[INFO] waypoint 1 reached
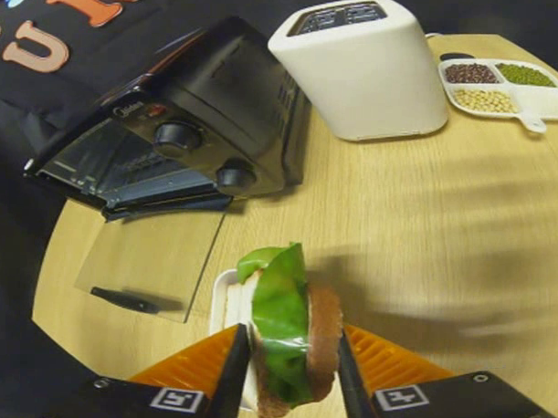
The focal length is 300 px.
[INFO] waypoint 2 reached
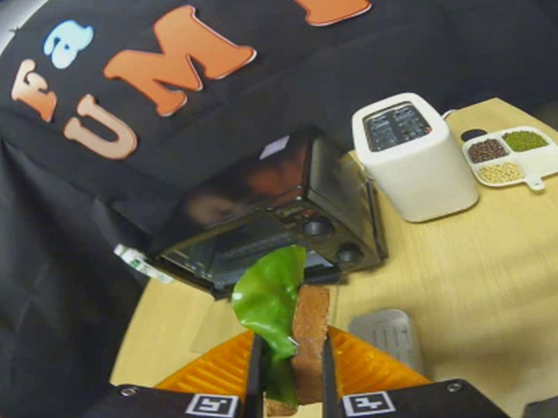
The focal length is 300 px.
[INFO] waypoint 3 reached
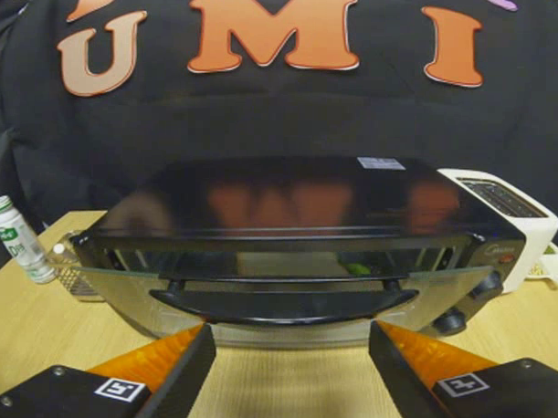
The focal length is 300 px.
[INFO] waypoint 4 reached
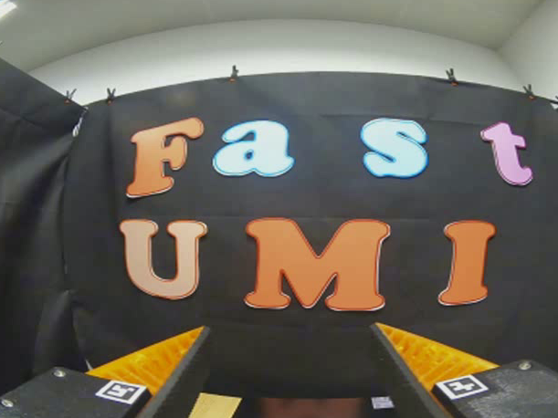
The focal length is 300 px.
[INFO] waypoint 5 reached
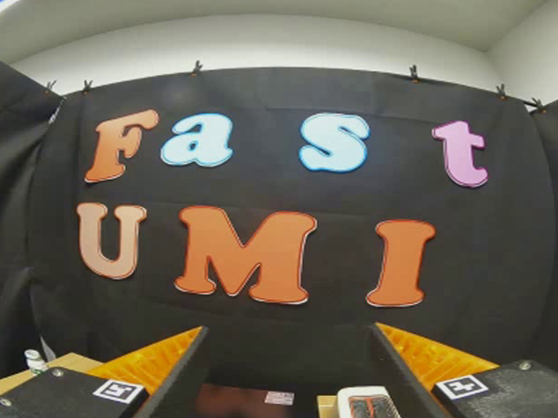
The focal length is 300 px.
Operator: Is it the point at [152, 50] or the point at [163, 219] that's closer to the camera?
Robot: point at [163, 219]
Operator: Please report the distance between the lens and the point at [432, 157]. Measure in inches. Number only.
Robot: 33.4
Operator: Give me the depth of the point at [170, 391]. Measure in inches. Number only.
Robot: 3.2
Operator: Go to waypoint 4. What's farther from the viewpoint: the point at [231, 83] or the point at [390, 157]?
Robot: point at [231, 83]
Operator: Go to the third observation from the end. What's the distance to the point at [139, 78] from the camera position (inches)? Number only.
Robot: 25.2
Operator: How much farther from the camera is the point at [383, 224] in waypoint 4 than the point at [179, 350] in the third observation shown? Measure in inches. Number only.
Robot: 26.5
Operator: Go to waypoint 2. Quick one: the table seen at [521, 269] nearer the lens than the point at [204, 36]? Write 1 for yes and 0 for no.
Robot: 1
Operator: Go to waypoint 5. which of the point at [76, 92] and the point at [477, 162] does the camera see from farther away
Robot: point at [76, 92]
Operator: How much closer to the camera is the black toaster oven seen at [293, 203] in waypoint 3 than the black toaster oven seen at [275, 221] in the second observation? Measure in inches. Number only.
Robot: 3.8
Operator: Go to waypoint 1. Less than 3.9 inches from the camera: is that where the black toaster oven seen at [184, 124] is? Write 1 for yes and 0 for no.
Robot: 0
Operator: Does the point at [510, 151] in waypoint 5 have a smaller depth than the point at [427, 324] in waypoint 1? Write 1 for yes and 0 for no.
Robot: 0
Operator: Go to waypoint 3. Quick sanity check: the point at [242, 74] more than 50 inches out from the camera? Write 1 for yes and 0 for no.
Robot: 0
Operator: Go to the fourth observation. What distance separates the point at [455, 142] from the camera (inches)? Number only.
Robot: 32.3
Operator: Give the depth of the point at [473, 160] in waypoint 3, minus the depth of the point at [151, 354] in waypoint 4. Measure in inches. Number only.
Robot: 22.8
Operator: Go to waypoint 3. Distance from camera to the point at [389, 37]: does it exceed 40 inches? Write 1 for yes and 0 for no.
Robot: 0
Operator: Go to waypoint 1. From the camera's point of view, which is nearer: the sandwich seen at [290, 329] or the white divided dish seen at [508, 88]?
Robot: sandwich
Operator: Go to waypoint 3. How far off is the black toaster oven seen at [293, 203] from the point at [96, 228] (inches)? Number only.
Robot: 6.9
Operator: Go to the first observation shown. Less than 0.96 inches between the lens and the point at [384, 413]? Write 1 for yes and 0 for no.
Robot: 0
